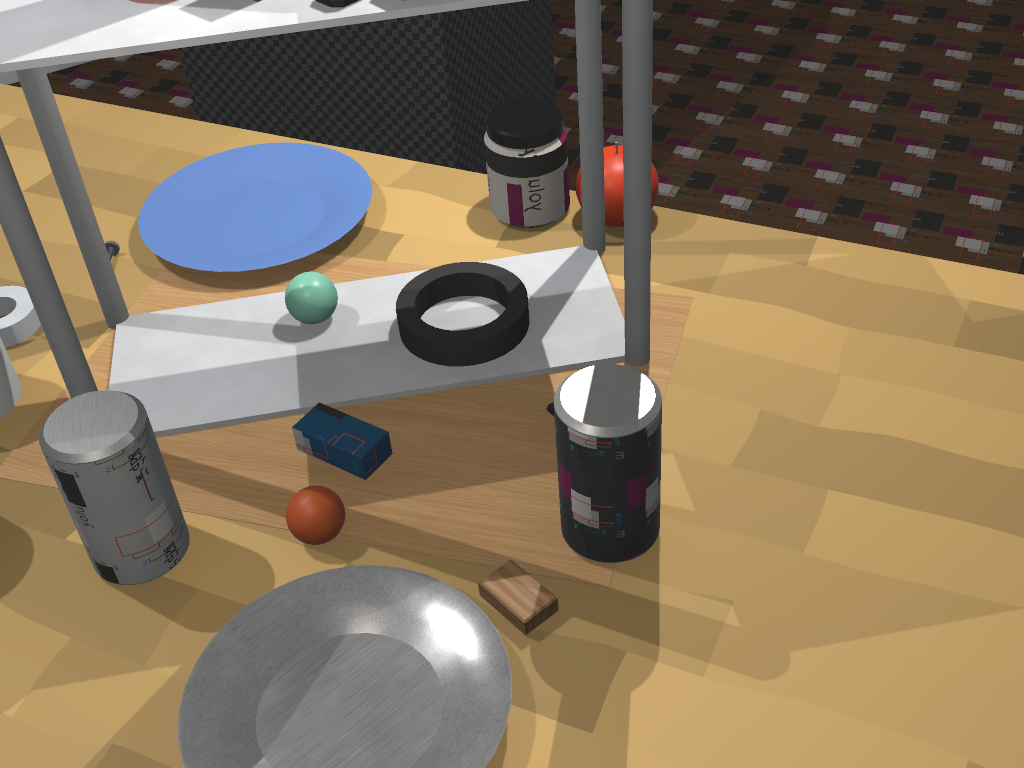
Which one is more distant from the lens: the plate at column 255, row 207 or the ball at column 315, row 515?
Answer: The plate.
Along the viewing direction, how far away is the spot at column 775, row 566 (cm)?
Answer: 79.9 centimetres.
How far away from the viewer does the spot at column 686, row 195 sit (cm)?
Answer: 280.1 centimetres.
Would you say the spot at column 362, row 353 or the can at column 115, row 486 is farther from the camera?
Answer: The spot at column 362, row 353.
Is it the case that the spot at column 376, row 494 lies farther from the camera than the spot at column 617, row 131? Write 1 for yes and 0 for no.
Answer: 0
